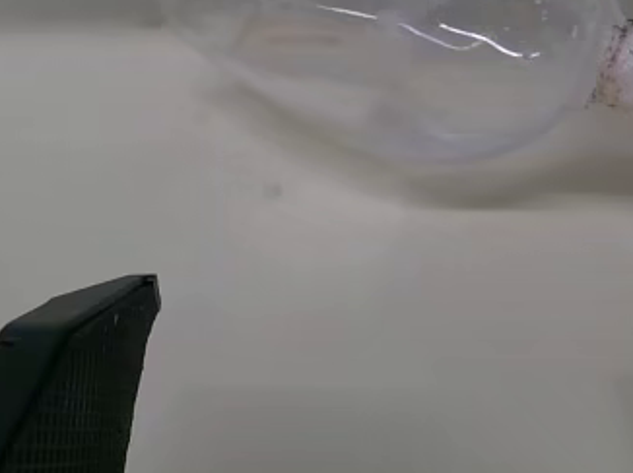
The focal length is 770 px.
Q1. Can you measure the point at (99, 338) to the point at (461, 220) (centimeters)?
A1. 10.1 cm

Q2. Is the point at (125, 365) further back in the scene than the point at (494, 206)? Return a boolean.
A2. False

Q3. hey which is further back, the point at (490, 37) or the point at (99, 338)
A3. The point at (490, 37)

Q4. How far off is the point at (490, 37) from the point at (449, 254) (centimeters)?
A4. 4.5 cm

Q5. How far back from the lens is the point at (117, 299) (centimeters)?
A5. 8.9 cm

